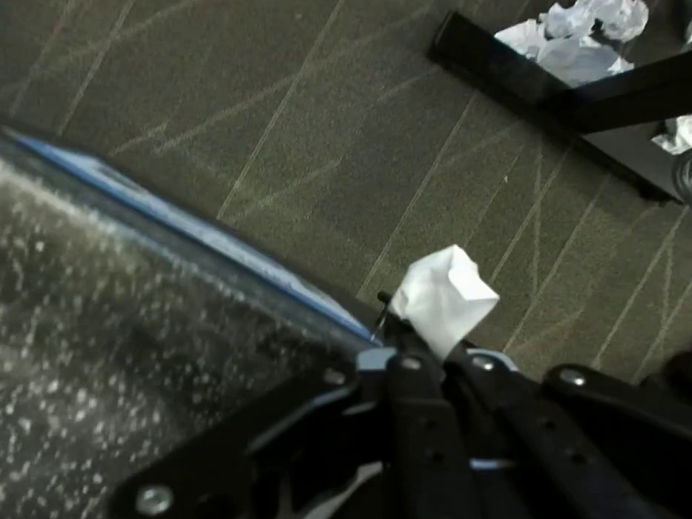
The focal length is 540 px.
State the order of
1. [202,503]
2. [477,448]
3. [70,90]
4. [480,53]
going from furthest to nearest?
1. [480,53]
2. [70,90]
3. [477,448]
4. [202,503]

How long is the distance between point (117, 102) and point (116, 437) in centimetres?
90.5

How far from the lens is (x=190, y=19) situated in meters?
0.949

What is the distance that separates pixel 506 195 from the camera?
110.9 centimetres

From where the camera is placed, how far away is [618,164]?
1.104m

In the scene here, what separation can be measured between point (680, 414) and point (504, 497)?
47mm

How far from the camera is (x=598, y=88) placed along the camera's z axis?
953 mm

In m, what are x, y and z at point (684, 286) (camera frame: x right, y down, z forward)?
(0.737, 0.059, 1.228)

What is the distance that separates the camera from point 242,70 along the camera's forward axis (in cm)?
97.6

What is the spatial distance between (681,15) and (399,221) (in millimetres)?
721

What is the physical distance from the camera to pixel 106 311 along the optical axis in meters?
0.157

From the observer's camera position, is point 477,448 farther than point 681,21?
No

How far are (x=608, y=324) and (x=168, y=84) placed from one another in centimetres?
101.4

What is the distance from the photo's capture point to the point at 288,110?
3.279ft

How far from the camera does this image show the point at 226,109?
0.976 metres

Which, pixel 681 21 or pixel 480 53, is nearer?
pixel 480 53

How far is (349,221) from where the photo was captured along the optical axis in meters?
1.046

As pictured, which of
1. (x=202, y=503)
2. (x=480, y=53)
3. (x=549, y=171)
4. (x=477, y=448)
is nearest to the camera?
(x=202, y=503)

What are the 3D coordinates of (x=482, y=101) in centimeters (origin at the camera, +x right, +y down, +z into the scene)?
(26.3, -30.6, 107.4)

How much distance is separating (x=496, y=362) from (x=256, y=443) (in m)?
0.063

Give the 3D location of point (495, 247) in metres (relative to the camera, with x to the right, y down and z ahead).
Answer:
(0.300, -0.024, 1.117)

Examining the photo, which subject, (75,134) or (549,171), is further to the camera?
(549,171)

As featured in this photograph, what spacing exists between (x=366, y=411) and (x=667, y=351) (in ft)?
4.358
